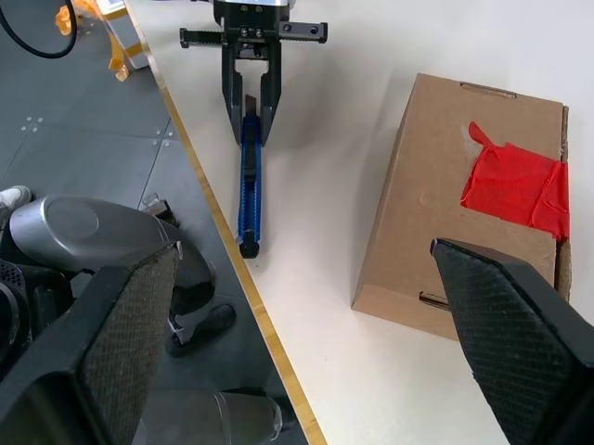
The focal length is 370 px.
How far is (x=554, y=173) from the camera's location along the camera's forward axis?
0.201 meters

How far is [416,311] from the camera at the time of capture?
0.201m

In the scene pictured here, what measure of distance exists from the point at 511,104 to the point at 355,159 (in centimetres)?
11.0

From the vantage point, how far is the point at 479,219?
197 millimetres

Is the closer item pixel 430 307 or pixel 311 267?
pixel 430 307

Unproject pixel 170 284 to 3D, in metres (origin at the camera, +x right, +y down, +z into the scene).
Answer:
(-0.032, 0.017, 0.098)

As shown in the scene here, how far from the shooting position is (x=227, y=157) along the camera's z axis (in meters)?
0.295

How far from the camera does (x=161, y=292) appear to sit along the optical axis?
90mm

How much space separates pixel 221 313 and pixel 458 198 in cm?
75.1

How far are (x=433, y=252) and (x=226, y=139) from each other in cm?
23.0

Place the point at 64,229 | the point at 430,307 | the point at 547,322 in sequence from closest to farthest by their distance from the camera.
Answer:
the point at 547,322 → the point at 430,307 → the point at 64,229

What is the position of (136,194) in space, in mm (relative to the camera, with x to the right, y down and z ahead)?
(-434, -75, 1046)

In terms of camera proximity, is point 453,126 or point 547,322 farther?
point 453,126

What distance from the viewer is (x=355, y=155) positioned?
29.2cm

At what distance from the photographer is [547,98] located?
0.305 meters

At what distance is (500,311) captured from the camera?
0.072 meters

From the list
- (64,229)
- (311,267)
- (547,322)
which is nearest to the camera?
(547,322)

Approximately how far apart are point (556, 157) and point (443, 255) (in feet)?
0.550

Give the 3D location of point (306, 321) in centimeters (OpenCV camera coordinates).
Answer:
(1.1, 6.6, 24.2)

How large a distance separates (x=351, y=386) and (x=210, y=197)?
15.7 centimetres

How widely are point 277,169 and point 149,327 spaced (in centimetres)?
22.1

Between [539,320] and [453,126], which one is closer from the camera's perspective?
[539,320]

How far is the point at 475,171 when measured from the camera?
207 mm
